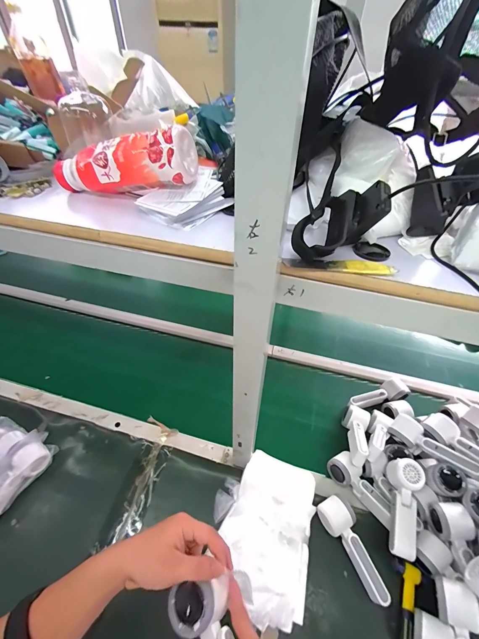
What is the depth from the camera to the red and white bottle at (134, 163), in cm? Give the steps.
Opposite edges: (56, 181), (197, 152)
Actual size parallel to the image plane ≈ 19.1 cm
Size in the image = √((197 - 56)² + (181 - 152)²) = 144 px
Focal length ≈ 280 px
Depth = focal length · actual size / size in the image = 280 · 19.1 / 144 = 37.1 cm
